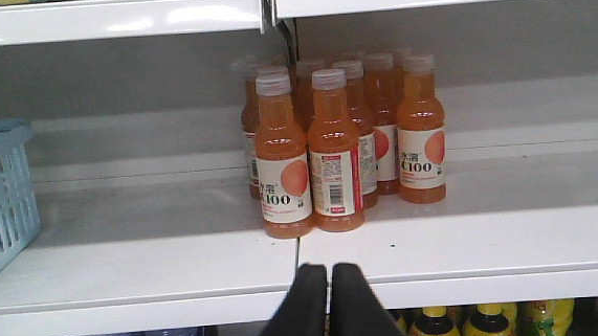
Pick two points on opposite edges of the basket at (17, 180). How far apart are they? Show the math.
Real size ~ 16.6 cm
Edge pixels: (17, 119), (17, 253)
Size in pixels = 253 - 119 = 134 px
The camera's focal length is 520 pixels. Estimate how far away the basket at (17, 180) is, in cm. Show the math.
Depth = focal length * real size / size in pixels = 520 * 16.6 / 134 = 64.4 cm
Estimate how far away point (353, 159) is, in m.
0.62
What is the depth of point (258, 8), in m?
0.44
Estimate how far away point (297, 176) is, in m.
0.61
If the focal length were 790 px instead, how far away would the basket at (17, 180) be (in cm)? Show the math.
Depth = focal length * real size / size in pixels = 790 * 16.6 / 134 = 97.9 cm
